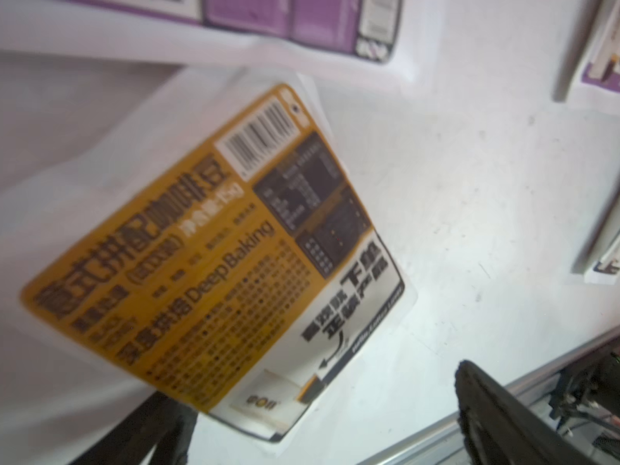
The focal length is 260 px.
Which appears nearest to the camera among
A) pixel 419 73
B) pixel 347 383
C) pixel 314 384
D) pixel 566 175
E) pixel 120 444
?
pixel 120 444

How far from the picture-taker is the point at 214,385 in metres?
0.09

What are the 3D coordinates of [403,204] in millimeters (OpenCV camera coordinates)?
(41, -12, 111)

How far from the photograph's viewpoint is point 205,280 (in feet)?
0.27

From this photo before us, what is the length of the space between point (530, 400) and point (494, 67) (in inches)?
13.52

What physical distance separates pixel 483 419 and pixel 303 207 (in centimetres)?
8.3

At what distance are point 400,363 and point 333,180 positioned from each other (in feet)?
0.38

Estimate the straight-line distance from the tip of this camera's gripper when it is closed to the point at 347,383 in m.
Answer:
0.05

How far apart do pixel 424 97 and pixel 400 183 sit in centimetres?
3.1

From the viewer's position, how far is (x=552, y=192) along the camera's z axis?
0.515ft

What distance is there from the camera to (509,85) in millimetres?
112

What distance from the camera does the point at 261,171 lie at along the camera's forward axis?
77 mm

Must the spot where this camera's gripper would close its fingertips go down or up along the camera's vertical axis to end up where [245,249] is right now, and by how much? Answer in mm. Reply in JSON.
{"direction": "up", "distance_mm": 44}

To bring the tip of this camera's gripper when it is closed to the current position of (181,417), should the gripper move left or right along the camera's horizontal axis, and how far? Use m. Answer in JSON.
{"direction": "left", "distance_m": 0.047}

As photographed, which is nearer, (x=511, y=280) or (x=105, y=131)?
(x=105, y=131)

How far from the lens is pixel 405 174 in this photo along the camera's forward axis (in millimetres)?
105

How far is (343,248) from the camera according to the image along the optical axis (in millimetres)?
98

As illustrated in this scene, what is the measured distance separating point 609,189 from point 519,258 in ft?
0.37

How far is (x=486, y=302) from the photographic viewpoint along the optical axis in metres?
0.17

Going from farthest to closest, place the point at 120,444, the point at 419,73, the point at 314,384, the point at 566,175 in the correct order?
the point at 566,175, the point at 314,384, the point at 419,73, the point at 120,444

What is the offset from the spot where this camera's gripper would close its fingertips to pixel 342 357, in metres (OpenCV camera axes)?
(0.008, 0.002, 0.019)

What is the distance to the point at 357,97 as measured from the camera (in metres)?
0.08

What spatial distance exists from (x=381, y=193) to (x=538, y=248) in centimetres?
15.3

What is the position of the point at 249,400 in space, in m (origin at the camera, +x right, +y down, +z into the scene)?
(-0.022, 0.059, 0.100)

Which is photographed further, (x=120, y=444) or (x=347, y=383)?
(x=347, y=383)

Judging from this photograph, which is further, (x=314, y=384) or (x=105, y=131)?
(x=314, y=384)

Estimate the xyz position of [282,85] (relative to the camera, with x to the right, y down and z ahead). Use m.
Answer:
(-0.007, -0.038, 0.073)
